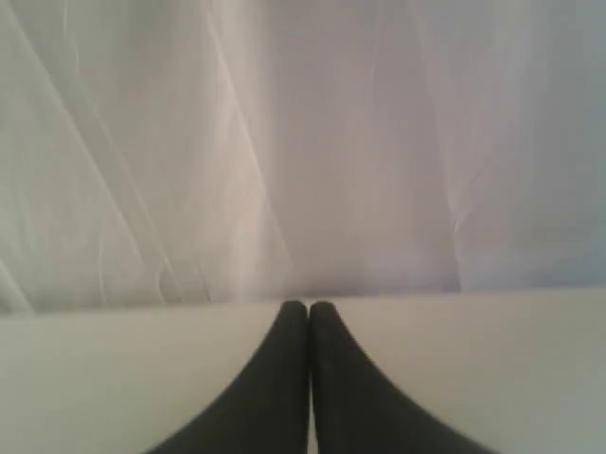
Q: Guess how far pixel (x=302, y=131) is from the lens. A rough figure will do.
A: 0.62m
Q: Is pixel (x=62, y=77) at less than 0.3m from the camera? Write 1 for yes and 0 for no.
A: 0
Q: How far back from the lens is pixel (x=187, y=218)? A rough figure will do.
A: 0.72m
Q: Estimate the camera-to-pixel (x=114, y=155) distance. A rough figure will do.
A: 0.68m
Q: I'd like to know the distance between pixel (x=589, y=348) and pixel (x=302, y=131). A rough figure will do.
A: 0.45m
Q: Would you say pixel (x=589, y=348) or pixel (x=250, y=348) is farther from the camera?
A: Pixel (x=250, y=348)
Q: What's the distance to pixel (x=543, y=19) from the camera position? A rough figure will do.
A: 0.52m
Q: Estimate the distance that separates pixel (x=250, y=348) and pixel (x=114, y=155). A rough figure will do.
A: 0.34m
